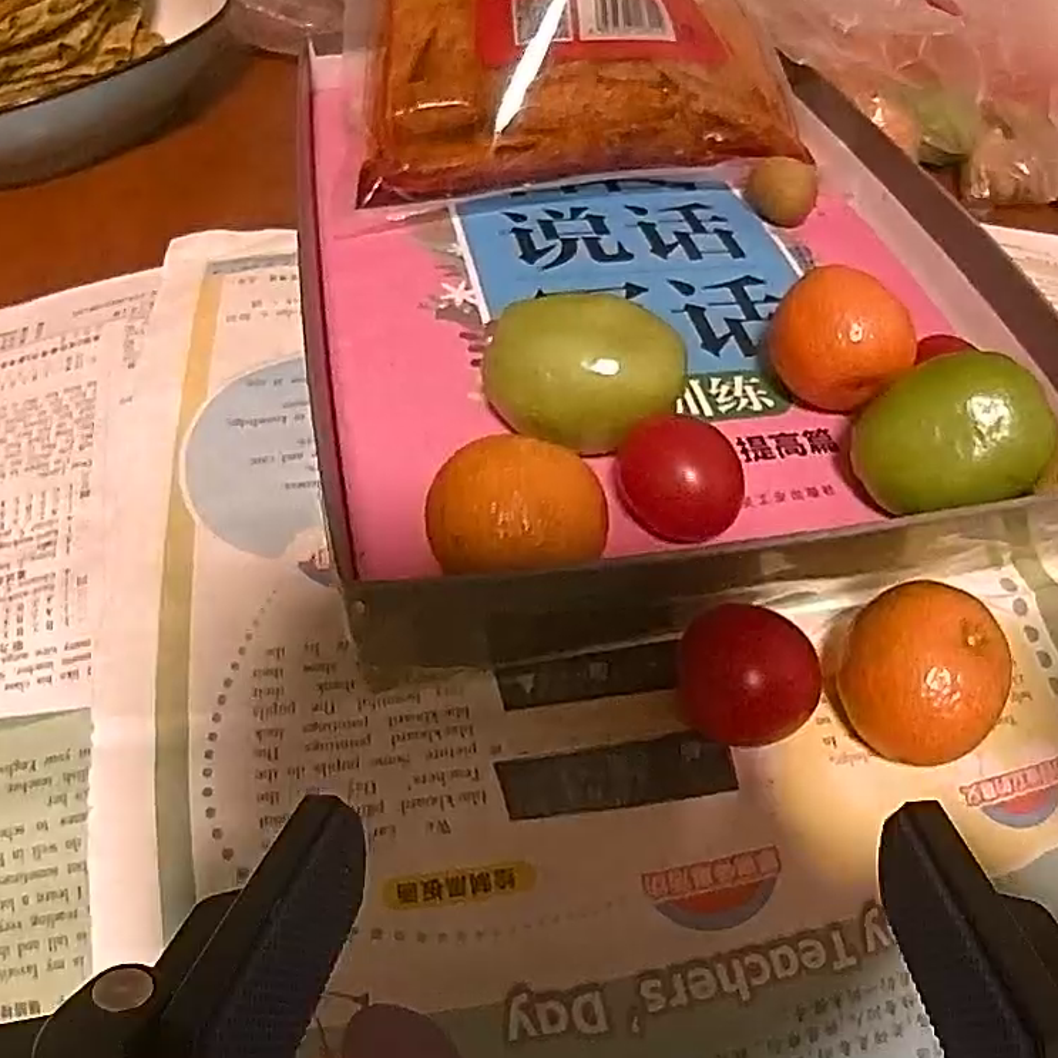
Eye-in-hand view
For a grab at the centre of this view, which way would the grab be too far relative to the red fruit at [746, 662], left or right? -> left
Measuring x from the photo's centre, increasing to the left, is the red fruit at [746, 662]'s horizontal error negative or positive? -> negative
